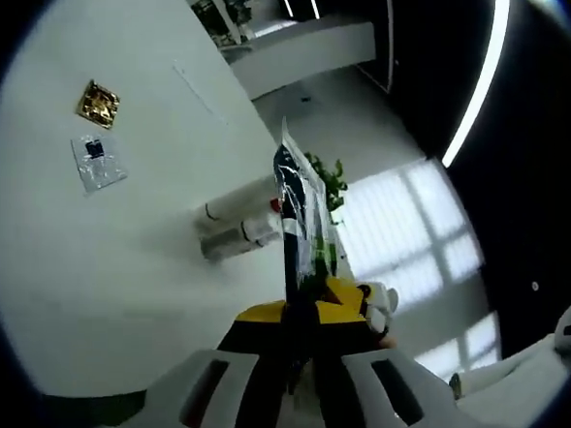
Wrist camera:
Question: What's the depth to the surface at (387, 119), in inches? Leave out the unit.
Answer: 106.6

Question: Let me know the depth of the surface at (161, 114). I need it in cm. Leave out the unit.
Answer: 28.5

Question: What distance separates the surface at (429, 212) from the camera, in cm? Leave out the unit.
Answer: 218.1

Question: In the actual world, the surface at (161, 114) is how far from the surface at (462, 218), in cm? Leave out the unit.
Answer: 310.2

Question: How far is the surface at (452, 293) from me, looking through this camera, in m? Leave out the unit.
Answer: 1.784

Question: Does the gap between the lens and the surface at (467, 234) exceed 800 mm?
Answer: Yes.

